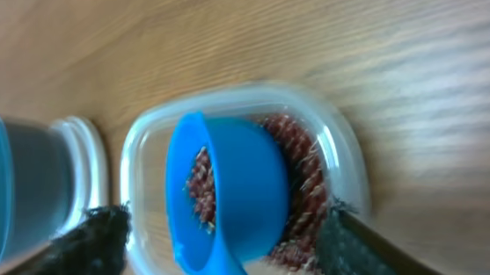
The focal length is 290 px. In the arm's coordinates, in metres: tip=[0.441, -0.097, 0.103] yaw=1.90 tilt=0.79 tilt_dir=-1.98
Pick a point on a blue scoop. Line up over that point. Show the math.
Blue scoop: pixel (245, 157)
Where the gripper would land: (304, 190)
Offset right in the picture: about -0.016 m
Offset up in the picture: about 0.018 m
Picture right, in the arm's axes = (cos(yaw), sin(yaw)) = (cos(1.90), sin(1.90)) = (-0.323, 0.946)
Picture up, in the arm's axes = (-sin(yaw), cos(yaw)) = (-0.946, -0.323)
Move = offset right * picture right + offset up * picture up = -0.016 * (-0.323, 0.946) + 0.018 * (-0.946, -0.323) = (-0.012, -0.021) m
Target = tip + move = (0.441, -0.097) + (-0.012, -0.021) = (0.429, -0.118) m
Distance to move = sqrt((-0.012)^2 + (-0.021)^2) = 0.024 m
Already lined up (within 0.02 m)? 0.024 >= 0.02, so no
